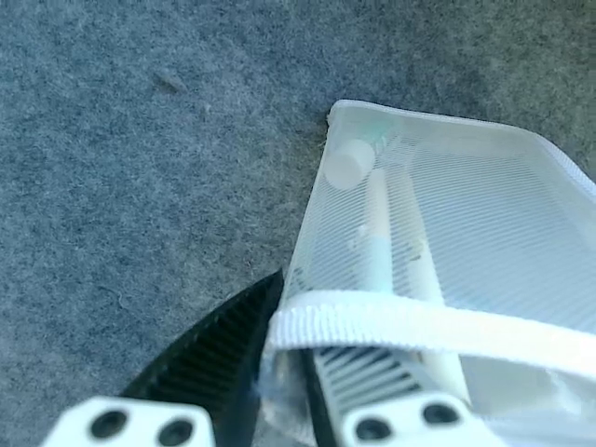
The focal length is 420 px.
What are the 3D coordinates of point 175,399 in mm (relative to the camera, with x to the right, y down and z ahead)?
(-23, 35, 82)

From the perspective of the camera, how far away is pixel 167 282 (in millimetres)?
265

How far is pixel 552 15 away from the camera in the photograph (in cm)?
29.6

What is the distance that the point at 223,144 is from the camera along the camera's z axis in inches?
10.50

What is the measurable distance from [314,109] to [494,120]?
127 millimetres

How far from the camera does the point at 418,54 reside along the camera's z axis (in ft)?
0.928

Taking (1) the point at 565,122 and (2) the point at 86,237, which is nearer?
(2) the point at 86,237

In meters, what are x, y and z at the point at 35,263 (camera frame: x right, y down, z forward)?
(-0.156, 0.025, 0.254)

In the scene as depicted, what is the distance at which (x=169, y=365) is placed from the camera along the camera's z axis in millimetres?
92

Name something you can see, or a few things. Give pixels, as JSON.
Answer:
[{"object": "white zip tape", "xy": [418, 327]}]

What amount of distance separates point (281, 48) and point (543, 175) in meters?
0.192

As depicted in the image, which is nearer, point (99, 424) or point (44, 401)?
point (99, 424)

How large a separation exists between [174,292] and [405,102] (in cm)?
19.5

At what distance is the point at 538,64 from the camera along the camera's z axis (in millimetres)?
296

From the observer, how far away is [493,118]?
292 millimetres

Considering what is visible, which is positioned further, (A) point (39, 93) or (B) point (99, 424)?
(A) point (39, 93)

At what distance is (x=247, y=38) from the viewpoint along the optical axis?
26.5cm

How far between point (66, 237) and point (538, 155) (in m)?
0.308
